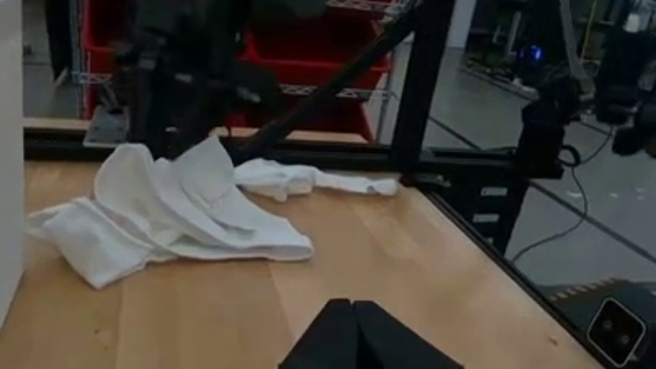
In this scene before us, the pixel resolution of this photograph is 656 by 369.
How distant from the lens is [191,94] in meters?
0.512

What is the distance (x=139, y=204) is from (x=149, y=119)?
82 millimetres

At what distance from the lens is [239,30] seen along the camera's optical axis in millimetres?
525

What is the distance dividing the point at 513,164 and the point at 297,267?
0.493 metres

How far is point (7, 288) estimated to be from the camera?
359mm

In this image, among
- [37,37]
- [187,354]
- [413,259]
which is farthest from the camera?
[37,37]

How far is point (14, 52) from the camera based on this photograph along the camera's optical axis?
0.334 metres

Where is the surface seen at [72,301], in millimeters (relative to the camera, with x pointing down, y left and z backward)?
(92, 200, -408)

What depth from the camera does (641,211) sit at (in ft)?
10.562

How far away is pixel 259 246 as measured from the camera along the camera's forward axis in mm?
515

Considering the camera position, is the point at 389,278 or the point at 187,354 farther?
the point at 389,278

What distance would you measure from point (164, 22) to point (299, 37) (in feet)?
5.569

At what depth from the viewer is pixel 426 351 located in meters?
0.080

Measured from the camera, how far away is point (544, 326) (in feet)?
1.583

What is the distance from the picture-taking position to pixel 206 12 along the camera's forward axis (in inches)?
19.43

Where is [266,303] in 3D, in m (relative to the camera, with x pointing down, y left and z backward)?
(0.100, 0.052, -0.448)

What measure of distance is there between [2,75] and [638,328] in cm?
47.2

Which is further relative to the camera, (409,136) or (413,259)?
(409,136)

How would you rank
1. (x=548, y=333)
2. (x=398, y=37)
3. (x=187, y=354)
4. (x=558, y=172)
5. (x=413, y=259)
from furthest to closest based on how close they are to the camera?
(x=558, y=172) → (x=398, y=37) → (x=413, y=259) → (x=548, y=333) → (x=187, y=354)

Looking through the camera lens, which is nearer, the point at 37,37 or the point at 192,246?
the point at 192,246

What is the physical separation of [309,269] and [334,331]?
428 millimetres

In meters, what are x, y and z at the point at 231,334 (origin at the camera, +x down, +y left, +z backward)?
(0.115, 0.074, -0.402)

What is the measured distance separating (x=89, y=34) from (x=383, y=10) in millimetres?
1079
